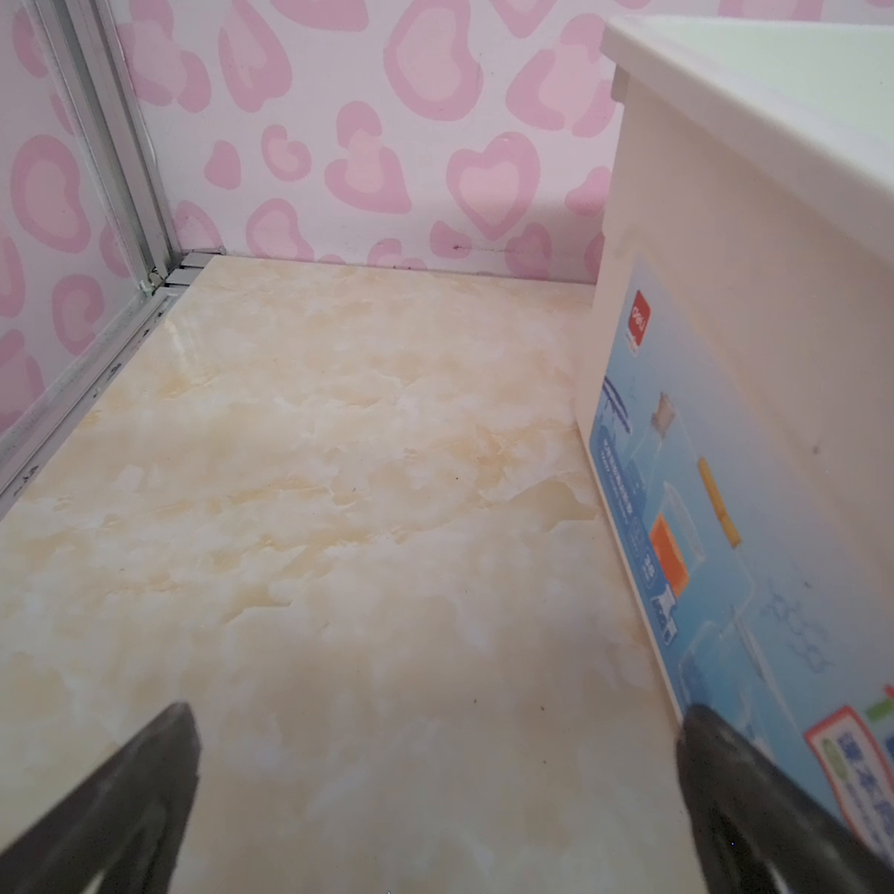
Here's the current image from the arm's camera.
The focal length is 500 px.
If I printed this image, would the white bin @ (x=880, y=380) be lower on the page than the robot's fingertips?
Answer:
No
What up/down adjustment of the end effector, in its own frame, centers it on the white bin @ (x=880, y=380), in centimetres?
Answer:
5.4 centimetres up
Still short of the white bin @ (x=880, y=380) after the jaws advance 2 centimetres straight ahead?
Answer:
Yes
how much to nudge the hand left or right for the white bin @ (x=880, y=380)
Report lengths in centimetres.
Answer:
8.9 centimetres to the right
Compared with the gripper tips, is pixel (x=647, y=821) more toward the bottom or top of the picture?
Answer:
Bottom
